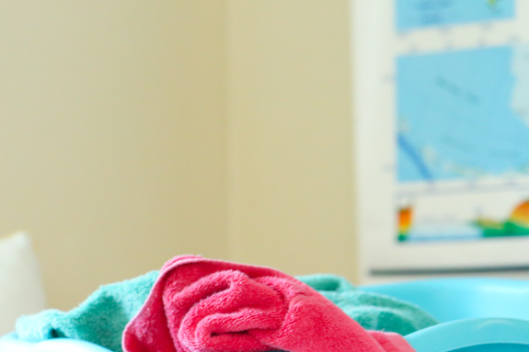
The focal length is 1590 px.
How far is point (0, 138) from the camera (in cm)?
230.8
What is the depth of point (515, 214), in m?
2.31
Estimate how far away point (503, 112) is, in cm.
232.0
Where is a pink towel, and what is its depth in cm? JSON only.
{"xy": [258, 320], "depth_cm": 128.7}
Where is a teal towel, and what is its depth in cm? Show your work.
Pixel: (134, 291)
Edges: (16, 321), (432, 318)
Size in the image = √((432 - 16)² + (321 - 318)²) = 416 px
Real size ≈ 38.2 cm
Distance from the camera = focal length · real size / size in the image = 1590 · 38.2 / 416 = 146.0 cm
